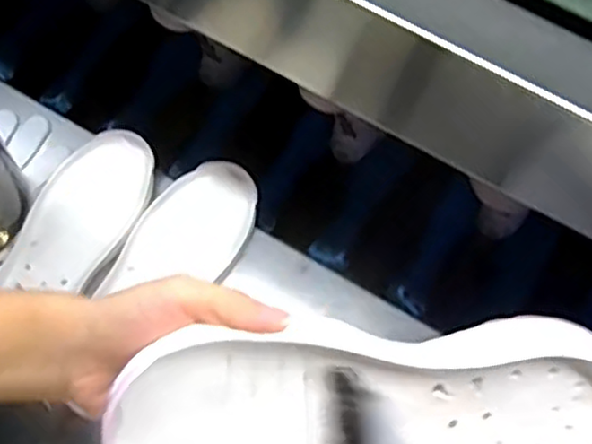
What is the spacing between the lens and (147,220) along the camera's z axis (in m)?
0.661

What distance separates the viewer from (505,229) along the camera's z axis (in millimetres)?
773

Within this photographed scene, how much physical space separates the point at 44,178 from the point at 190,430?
41.5cm

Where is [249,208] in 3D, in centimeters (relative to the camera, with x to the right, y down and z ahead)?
(-4.6, -1.3, 66.7)

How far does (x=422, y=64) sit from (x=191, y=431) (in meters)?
0.485

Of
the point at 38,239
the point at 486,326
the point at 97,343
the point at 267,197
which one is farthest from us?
the point at 267,197

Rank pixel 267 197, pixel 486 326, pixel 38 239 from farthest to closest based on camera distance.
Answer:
pixel 267 197, pixel 38 239, pixel 486 326

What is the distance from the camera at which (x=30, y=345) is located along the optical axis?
31.0 cm

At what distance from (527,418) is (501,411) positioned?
1.8 cm

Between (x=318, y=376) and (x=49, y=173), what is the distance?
43.4 centimetres

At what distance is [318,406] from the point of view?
13.10 inches

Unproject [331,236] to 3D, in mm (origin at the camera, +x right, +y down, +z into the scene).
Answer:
(36, 15, 743)

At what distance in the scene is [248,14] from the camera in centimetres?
68.7

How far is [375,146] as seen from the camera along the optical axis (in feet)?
2.540

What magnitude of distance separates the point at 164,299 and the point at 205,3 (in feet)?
1.473

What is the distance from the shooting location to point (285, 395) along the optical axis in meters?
0.331

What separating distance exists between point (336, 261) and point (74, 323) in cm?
45.7

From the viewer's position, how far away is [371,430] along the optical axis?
0.329 m

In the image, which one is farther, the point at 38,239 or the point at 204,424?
the point at 38,239

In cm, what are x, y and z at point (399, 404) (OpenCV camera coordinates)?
(4.9, 8.8, 33.6)

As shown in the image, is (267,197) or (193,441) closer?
(193,441)

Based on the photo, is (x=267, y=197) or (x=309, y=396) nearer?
(x=309, y=396)

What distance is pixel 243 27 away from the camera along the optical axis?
0.693 metres
